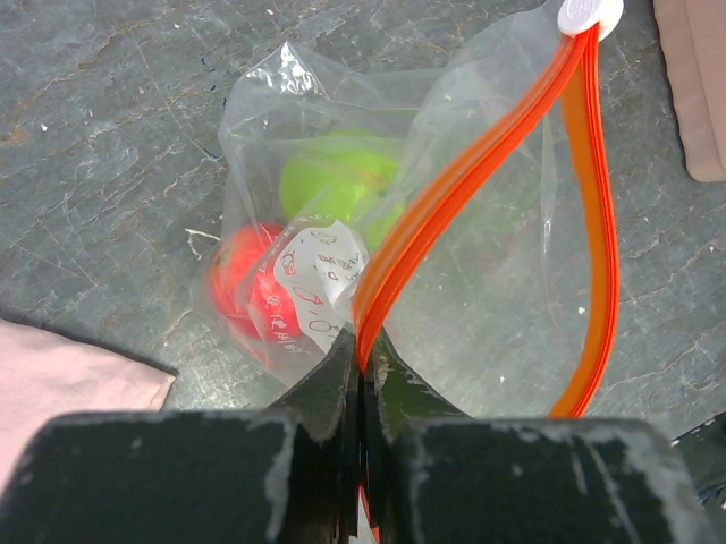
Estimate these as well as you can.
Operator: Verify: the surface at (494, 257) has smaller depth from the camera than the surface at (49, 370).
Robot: nope
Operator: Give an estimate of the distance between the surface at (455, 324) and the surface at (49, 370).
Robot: 29.8 cm
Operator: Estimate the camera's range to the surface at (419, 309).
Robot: 36.6 cm
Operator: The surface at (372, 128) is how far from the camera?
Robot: 35.7 cm
